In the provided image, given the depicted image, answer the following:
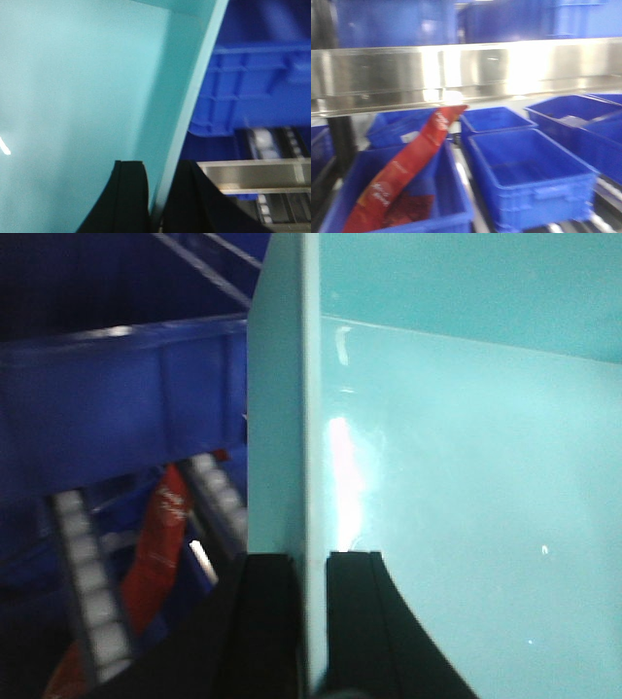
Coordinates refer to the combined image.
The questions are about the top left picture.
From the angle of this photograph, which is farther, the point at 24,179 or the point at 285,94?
the point at 285,94

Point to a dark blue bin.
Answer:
(263, 90)

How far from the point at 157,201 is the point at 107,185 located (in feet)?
0.060

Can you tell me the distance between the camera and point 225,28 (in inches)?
20.42

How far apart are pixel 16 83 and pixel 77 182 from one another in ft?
0.280

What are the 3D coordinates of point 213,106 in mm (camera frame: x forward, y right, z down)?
(360, 80, -15)

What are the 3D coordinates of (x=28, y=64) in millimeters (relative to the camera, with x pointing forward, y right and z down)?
(187, -92, -38)

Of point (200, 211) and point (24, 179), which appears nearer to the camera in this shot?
point (200, 211)

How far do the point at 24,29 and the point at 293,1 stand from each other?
0.571 metres

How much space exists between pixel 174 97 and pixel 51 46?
0.097 metres

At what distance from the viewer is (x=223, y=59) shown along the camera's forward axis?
294mm

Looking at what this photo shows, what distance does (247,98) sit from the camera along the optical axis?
0.350m

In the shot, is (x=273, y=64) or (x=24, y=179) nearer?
(x=24, y=179)

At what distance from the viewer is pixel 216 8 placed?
0.108 m

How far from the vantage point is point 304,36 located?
49.4 cm

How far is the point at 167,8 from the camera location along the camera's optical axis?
0.172 m

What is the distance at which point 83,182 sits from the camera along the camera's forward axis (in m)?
0.193

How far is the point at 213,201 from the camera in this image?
81 millimetres
